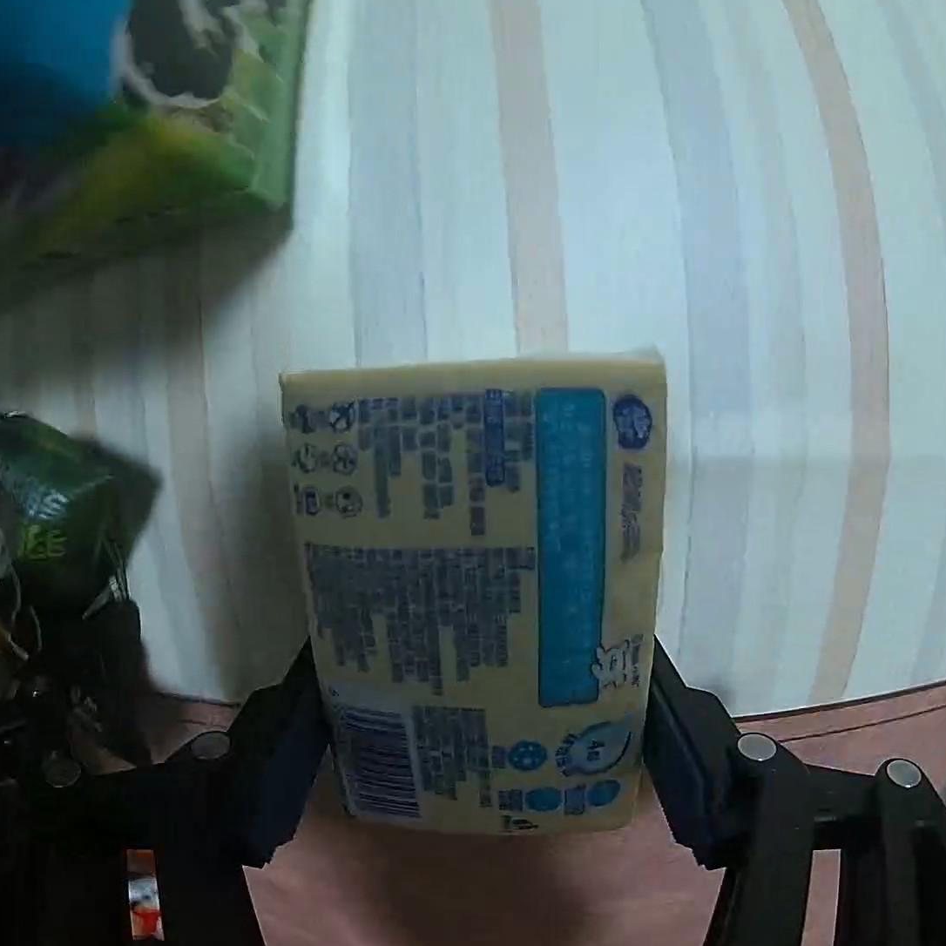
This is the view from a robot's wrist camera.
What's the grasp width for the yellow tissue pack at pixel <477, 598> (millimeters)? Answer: 55 millimeters
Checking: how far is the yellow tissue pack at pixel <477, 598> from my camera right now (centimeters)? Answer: 7.9 centimeters
